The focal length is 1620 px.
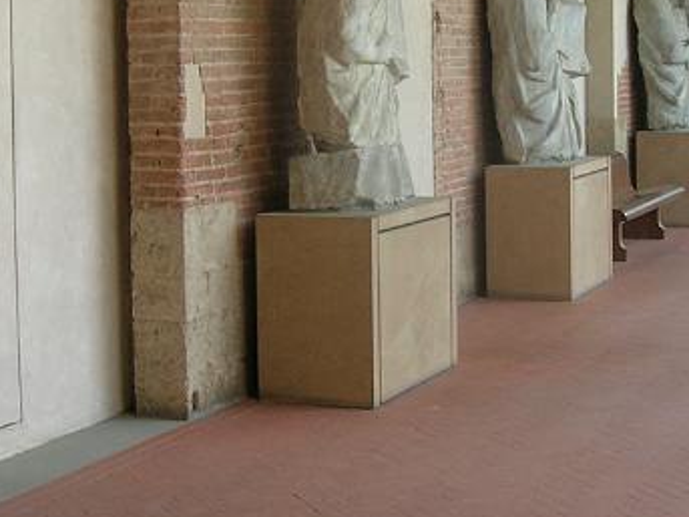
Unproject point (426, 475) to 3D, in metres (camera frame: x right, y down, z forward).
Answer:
(0.34, 0.88, 6.66)

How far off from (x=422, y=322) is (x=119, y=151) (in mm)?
1822

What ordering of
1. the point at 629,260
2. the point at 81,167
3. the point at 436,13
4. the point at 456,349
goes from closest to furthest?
the point at 81,167, the point at 456,349, the point at 436,13, the point at 629,260

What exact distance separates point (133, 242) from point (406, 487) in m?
2.08

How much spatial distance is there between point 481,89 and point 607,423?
4691 millimetres

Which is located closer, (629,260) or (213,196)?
(213,196)

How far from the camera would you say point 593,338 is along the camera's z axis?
966 centimetres

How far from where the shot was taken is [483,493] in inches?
250

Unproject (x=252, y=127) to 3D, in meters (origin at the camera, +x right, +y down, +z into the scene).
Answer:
(-0.48, -0.67, 8.31)

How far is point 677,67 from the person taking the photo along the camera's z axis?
16.3 meters

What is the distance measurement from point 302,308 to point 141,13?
165 centimetres

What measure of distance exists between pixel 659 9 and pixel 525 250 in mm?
5920

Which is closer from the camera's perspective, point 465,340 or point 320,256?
point 320,256

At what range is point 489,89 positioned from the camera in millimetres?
11868

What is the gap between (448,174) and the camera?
11097 mm

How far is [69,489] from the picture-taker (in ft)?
21.7

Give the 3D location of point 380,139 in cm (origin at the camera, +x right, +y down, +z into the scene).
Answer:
(19, -61, 836)

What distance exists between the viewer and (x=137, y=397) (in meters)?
7.93

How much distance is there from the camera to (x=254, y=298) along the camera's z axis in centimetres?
828

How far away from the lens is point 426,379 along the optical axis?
8.55 metres

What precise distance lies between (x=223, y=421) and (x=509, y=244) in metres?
4.12

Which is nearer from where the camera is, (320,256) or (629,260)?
(320,256)

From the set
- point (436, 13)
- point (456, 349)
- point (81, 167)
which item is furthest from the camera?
point (436, 13)
